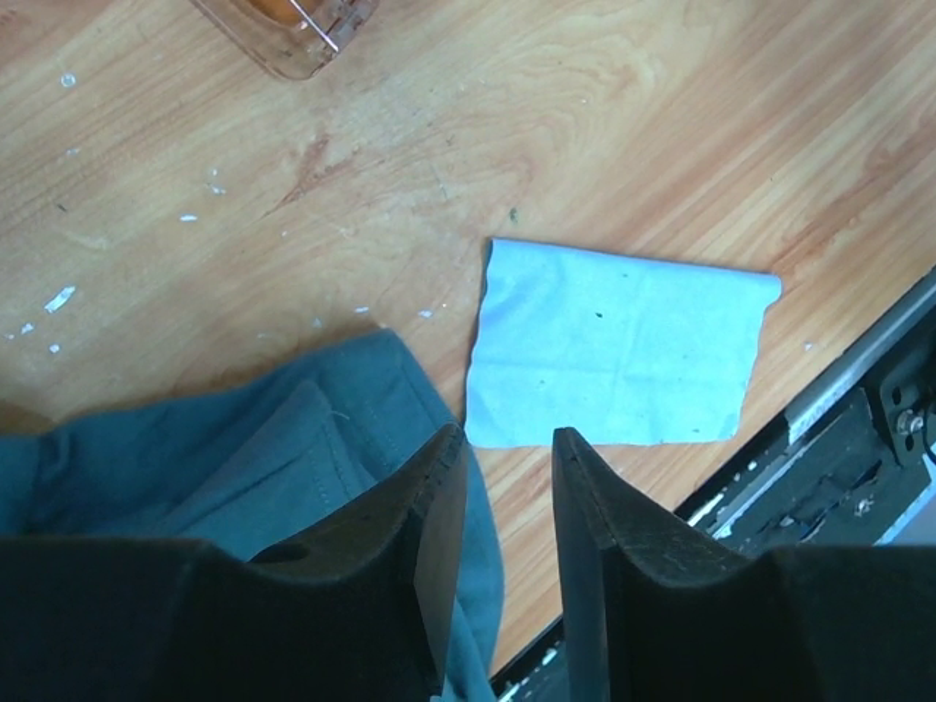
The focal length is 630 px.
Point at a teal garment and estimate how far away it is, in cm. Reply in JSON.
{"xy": [227, 467], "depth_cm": 15.8}
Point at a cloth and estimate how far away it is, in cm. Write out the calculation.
Position in the image: (614, 350)
Opposite edges: (609, 443), (634, 259)
Size in pixels = √((634 − 609)² + (443 − 259)²) = 186 px
True size ≈ 7.4 cm
Depth = focal length × true size ÷ size in pixels = 630 × 7.4 ÷ 186 = 25.1 cm
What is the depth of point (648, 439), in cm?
26.4
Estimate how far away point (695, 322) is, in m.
0.257
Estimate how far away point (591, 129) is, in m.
0.216
